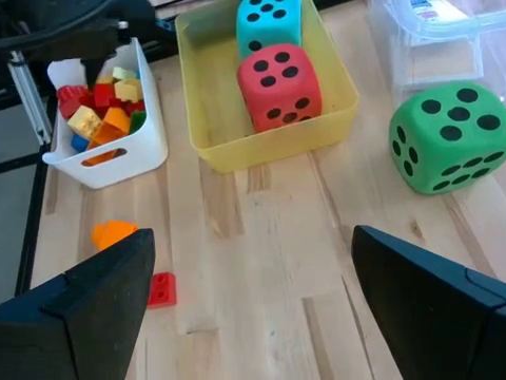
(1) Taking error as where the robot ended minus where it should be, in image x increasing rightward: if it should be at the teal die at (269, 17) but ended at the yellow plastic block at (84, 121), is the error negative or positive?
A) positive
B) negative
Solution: B
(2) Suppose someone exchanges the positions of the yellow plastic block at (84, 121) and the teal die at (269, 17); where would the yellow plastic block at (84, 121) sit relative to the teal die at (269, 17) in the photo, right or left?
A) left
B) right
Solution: B
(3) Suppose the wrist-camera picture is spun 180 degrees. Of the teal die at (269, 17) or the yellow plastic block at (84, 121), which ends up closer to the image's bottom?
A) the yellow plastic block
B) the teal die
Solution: B
